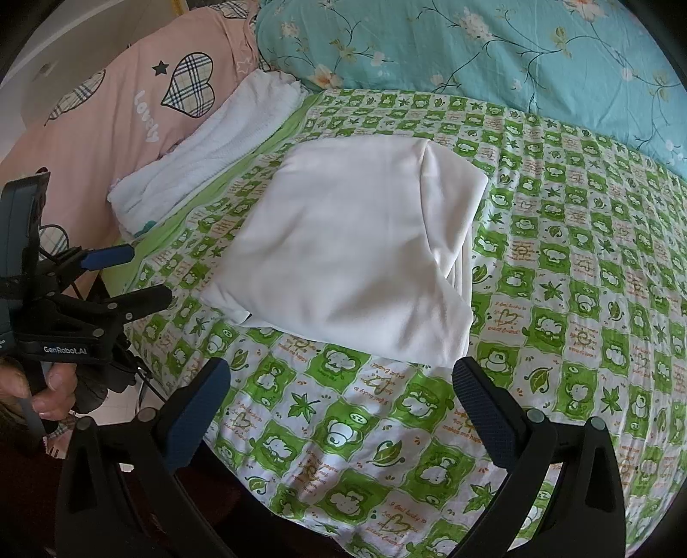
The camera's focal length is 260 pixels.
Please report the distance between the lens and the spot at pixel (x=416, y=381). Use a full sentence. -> From where the picture was taken, the spot at pixel (x=416, y=381) is about 7.7 inches away.
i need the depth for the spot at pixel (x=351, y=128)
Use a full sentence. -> Measured from the camera, the spot at pixel (x=351, y=128) is 18.7 inches away.
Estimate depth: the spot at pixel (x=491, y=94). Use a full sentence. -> The spot at pixel (x=491, y=94) appears at a camera distance of 14.7 inches.
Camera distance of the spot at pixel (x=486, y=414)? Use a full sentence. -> From where the picture was taken, the spot at pixel (x=486, y=414) is about 3.0 inches away.
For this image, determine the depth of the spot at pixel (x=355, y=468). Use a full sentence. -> The depth of the spot at pixel (x=355, y=468) is 6.5 inches.
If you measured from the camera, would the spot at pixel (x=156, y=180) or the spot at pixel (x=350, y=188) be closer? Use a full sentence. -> In the comparison between the spot at pixel (x=156, y=180) and the spot at pixel (x=350, y=188), the closer to the camera is the spot at pixel (x=350, y=188).
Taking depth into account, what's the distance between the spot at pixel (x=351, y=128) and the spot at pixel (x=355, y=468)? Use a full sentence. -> The 3D distance between the spot at pixel (x=351, y=128) and the spot at pixel (x=355, y=468) comes to 21.8 inches.
